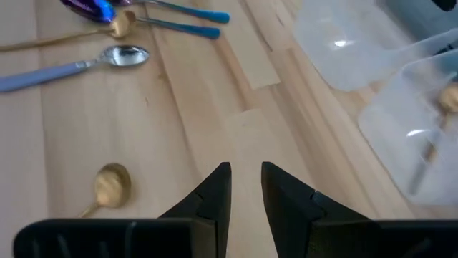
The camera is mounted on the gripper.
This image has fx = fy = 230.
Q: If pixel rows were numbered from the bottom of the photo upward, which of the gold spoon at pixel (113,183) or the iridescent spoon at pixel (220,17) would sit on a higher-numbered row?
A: the iridescent spoon
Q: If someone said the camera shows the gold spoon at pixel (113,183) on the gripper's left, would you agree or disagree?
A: agree
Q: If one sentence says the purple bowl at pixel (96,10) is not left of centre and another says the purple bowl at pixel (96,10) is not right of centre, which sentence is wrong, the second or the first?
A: the first
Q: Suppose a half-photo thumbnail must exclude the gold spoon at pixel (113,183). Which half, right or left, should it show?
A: right
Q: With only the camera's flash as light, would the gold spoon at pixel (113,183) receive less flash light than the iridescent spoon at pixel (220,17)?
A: no
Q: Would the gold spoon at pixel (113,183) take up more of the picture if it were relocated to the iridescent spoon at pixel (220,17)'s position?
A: no
